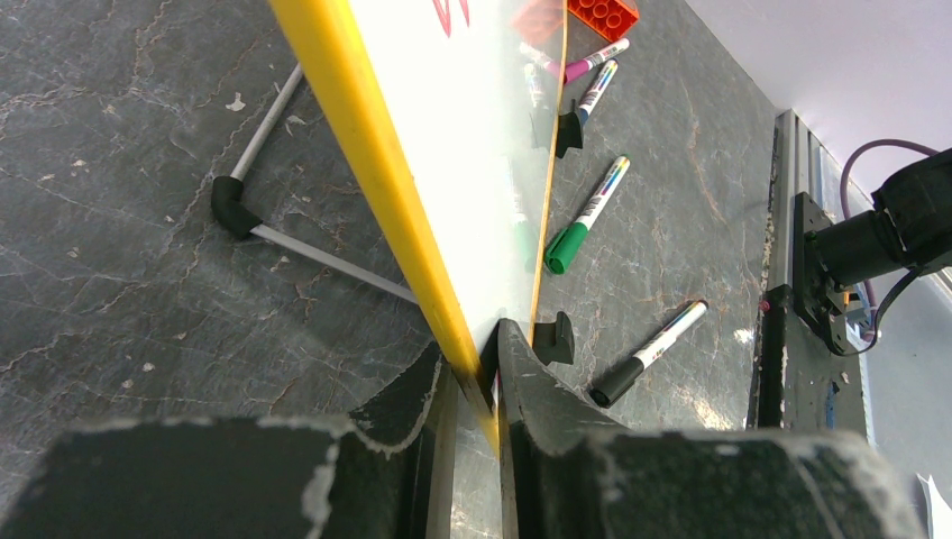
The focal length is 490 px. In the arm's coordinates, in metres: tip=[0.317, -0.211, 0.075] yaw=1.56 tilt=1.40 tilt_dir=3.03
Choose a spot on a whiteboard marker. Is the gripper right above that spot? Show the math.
Whiteboard marker: pixel (616, 384)
Going straight down, the gripper lands at: (477, 331)
Error right in the picture ≈ 0.123 m
Error up in the picture ≈ 0.016 m (measured in the arm's xy plane; from this camera angle, the point appears below the landing spot)
Picture right, in the arm's axes = (cos(yaw), sin(yaw)) = (cos(1.56), sin(1.56)) = (0.011, 1.000)
Picture up, in the arm's axes = (-sin(yaw), cos(yaw)) = (-1.000, 0.011)
Move = error right × picture right + error up × picture up = 0.123 × (0.011, 1.000) + 0.016 × (-1.000, 0.011) = (-0.015, 0.123) m
Goal = tip + move = (0.317, -0.211) + (-0.015, 0.123) = (0.302, -0.088) m
Length of the move = √((-0.015)² + 0.123²) = 0.124 m
Lined up (within 0.02 m)? 0.124 ≥ 0.02, so no
